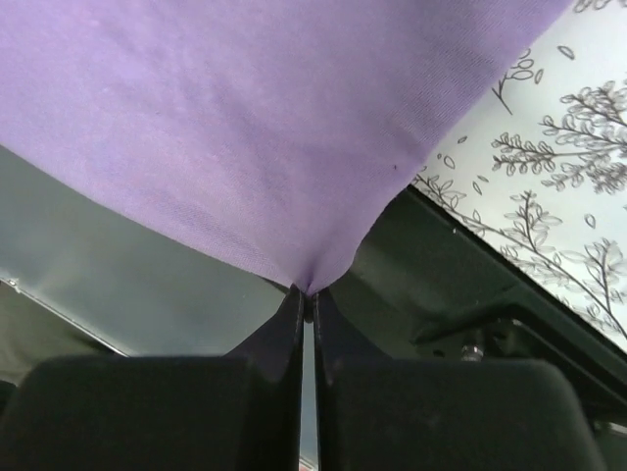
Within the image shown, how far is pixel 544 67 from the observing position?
4.02 inches

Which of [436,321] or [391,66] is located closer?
[391,66]

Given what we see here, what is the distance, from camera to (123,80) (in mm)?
134

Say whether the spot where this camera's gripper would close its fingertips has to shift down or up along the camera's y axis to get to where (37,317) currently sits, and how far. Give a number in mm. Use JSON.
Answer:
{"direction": "down", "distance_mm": 107}

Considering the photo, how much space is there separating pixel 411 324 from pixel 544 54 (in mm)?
148

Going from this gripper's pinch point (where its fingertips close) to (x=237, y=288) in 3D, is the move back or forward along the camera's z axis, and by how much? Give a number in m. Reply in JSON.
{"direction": "forward", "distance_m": 0.116}

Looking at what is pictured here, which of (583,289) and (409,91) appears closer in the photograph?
(409,91)

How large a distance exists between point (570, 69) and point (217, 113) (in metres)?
0.10

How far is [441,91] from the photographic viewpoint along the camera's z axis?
111 millimetres

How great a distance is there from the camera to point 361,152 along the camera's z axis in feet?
0.41

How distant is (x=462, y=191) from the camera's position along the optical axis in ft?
0.46

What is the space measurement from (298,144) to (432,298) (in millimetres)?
108

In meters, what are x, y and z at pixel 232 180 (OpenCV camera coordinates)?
(-0.029, -0.021, 0.138)

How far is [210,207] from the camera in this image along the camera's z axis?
145 millimetres

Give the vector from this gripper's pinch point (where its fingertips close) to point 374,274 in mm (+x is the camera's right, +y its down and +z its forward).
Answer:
(32, -2, 43)

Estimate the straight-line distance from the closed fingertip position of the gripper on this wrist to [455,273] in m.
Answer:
0.07

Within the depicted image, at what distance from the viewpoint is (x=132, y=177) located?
148 millimetres

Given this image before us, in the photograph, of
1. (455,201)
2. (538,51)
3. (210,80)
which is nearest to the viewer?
(538,51)

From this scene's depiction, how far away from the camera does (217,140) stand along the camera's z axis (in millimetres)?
132

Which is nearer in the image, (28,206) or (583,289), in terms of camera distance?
(583,289)

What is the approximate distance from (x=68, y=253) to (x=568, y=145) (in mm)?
388

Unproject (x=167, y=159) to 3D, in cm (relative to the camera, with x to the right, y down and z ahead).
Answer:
(-5.4, -3.0, 14.1)

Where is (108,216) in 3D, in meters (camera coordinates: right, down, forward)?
(-0.143, -0.016, 0.266)

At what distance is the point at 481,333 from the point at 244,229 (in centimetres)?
13.2

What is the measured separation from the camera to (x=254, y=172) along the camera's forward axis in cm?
13.4

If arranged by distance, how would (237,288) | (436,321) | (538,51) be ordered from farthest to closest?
1. (237,288)
2. (436,321)
3. (538,51)

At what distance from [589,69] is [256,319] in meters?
0.24
